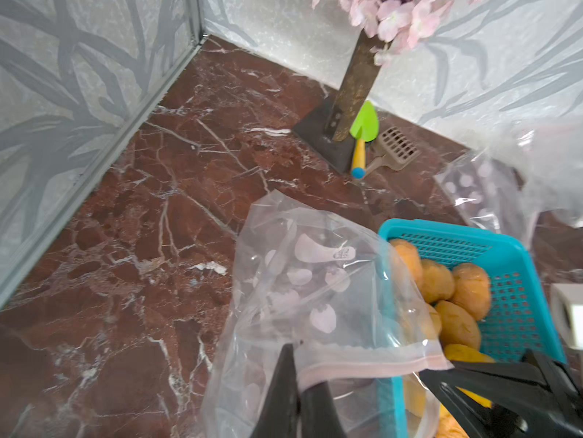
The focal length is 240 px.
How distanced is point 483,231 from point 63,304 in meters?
0.61

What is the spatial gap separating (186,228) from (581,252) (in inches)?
34.03

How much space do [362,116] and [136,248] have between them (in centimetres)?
50.2

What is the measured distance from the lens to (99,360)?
0.32 m

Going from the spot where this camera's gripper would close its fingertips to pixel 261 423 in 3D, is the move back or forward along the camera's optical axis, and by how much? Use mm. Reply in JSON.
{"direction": "back", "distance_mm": 34}

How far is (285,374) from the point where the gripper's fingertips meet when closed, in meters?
0.02

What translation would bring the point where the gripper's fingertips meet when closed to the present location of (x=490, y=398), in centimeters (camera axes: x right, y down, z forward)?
(14.0, 7.0, 7.6)

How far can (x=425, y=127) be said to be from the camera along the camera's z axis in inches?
24.04

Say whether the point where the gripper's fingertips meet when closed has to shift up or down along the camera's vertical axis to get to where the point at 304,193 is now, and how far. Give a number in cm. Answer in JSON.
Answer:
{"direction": "up", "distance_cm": 9.5}

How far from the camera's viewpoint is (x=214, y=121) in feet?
1.59

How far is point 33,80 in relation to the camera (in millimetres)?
331

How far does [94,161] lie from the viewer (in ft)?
1.50

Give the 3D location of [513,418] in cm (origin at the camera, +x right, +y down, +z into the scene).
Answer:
(15.8, 13.2, 16.8)

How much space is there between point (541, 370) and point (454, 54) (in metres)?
0.54

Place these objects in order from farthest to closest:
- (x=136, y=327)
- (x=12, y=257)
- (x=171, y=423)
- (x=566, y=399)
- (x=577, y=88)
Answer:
(x=577, y=88) > (x=12, y=257) > (x=136, y=327) > (x=171, y=423) > (x=566, y=399)

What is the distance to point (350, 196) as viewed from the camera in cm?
48.2

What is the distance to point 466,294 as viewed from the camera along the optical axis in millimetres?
391

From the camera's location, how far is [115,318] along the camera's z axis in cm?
33.5

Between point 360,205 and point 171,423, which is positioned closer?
point 171,423

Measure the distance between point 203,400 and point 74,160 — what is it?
41.8cm

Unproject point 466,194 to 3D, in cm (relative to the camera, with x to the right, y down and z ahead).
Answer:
(38.3, -5.0, 52.1)

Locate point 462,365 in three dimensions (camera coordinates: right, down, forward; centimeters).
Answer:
(13.8, 11.1, 19.3)

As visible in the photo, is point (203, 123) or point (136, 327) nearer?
point (136, 327)

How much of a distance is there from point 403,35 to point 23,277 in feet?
1.86

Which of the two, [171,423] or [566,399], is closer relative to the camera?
[566,399]

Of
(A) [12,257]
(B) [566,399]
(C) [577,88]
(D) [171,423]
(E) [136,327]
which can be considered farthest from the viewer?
(C) [577,88]

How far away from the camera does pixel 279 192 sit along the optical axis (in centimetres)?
45.1
